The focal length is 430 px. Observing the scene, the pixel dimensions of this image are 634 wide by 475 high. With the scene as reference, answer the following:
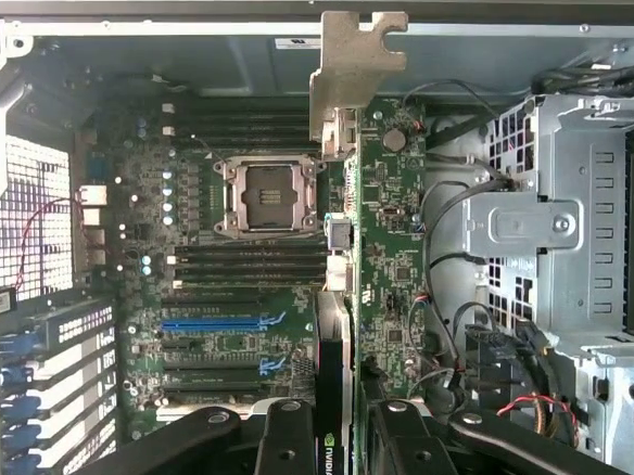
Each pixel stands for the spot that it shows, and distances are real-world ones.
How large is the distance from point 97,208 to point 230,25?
0.207m

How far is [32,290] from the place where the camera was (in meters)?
0.300

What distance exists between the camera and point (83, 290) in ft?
1.188

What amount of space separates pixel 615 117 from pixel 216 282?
333 millimetres

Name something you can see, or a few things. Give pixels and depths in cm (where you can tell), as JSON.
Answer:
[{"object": "gpu", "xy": [335, 346], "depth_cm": 12.9}, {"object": "vent mesh", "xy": [55, 239]}]

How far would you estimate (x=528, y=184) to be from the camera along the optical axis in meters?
0.331

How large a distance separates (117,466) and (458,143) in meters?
0.402

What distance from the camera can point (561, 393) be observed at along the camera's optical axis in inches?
12.56

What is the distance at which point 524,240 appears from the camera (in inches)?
12.56

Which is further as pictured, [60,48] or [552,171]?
[552,171]

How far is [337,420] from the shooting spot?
125mm

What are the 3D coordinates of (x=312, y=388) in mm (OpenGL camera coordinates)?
(-1, -44, -124)

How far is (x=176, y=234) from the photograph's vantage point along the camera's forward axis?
1.286 feet

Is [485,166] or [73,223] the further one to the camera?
[485,166]

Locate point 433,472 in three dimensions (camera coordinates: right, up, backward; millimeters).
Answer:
(21, -42, -75)

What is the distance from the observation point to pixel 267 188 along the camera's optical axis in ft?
1.284

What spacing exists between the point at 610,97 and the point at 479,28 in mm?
125

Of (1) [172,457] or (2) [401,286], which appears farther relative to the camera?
(2) [401,286]
